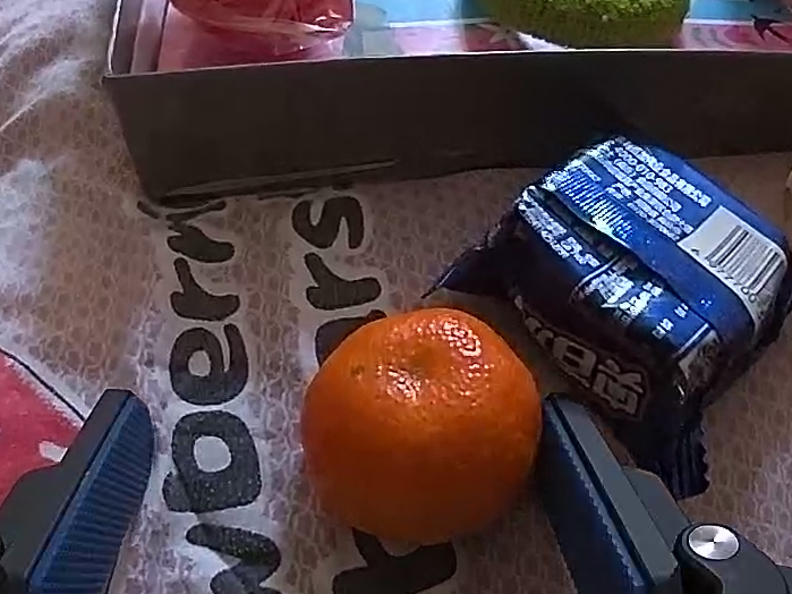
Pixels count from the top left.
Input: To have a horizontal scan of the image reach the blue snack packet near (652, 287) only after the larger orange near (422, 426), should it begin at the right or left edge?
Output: Left
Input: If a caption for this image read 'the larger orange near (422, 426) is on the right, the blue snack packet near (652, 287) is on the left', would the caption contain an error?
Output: Yes
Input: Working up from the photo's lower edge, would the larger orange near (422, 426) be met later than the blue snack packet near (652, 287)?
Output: No
